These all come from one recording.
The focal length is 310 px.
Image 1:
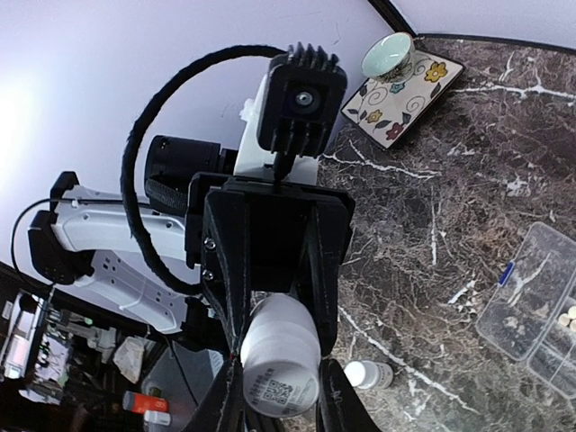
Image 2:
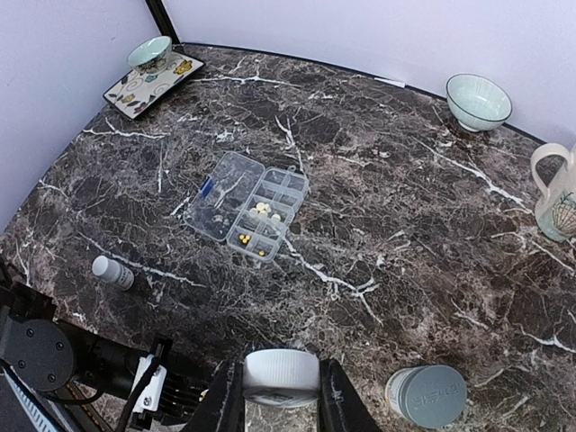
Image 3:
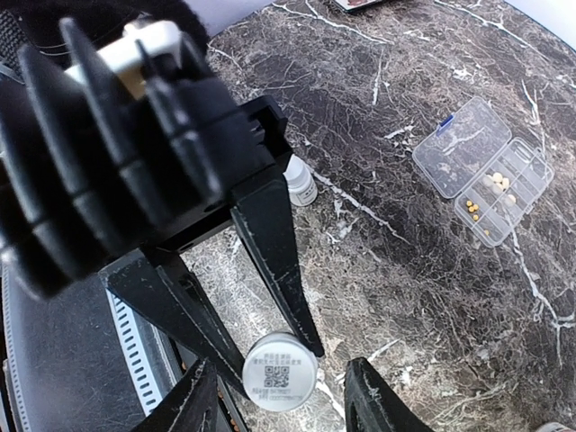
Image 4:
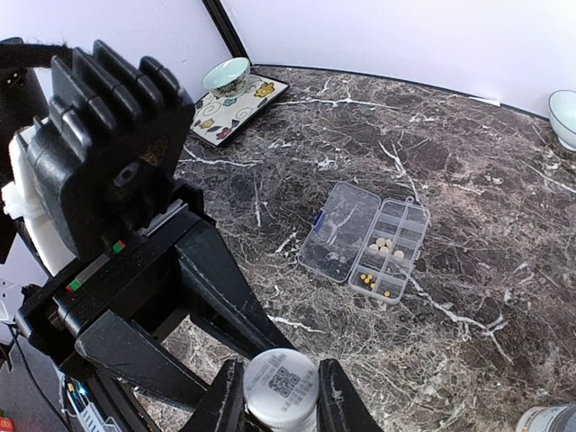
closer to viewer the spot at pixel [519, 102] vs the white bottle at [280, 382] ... The white bottle at [280, 382]
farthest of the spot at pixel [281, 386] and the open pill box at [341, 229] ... The open pill box at [341, 229]
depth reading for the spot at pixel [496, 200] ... 34.1 cm
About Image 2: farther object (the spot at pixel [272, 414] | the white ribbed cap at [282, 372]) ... The spot at pixel [272, 414]
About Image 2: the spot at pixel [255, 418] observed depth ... 29.1 cm
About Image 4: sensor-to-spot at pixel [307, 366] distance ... 9.1 cm
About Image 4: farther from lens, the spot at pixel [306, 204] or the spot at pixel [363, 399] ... The spot at pixel [306, 204]
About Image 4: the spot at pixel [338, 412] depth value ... 6.3 cm
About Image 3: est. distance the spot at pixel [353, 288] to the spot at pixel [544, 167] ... 27.0 cm
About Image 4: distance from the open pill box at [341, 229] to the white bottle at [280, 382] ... 32.3 cm
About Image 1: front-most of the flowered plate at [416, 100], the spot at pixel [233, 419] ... The spot at pixel [233, 419]
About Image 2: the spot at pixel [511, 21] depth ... 29.7 cm
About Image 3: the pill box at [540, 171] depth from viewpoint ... 26.5 cm
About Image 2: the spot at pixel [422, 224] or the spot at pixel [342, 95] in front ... The spot at pixel [422, 224]
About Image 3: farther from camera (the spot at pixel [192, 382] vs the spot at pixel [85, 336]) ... The spot at pixel [85, 336]
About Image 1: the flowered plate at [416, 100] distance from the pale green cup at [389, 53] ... 12.2 cm
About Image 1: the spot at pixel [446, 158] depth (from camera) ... 39.3 cm
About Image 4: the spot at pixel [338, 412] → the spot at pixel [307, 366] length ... 2.9 cm
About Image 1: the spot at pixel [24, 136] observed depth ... 46.1 cm
